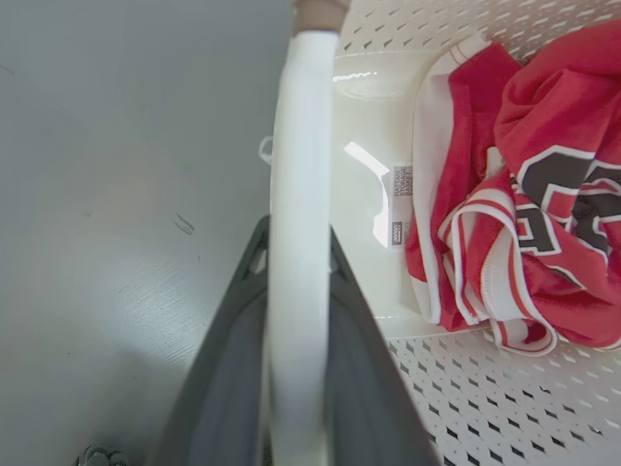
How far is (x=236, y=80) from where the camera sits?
317mm

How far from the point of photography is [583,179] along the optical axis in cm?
15.5

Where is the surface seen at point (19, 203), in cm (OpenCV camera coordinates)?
(-24.9, -2.4, 29.2)

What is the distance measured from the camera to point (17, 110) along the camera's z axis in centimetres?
27.3

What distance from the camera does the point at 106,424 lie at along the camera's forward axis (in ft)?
1.232

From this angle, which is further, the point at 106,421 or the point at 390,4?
the point at 106,421

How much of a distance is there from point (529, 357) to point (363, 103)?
17.9 centimetres

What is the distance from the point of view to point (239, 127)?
1.083 feet

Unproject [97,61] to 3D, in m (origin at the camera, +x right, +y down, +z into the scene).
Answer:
(-0.176, -0.142, 0.280)

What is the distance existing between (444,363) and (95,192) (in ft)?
0.995

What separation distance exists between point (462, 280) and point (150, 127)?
0.271m

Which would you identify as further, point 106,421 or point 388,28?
point 106,421

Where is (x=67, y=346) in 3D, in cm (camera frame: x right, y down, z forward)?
(-23.3, 10.9, 34.0)

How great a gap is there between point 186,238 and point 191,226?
0.013 m

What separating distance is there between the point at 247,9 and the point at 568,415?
358mm

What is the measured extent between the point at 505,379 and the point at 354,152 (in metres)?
0.155

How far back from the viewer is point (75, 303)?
33.2 cm

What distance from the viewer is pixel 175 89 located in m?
0.305

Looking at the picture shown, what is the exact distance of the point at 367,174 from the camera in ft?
0.728

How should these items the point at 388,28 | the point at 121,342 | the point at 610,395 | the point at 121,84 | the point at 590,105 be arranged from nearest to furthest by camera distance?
the point at 590,105, the point at 388,28, the point at 610,395, the point at 121,84, the point at 121,342

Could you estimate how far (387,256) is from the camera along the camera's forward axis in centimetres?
23.2

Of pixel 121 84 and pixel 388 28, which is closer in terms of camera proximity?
pixel 388 28

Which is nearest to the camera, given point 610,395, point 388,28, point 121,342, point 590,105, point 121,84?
point 590,105
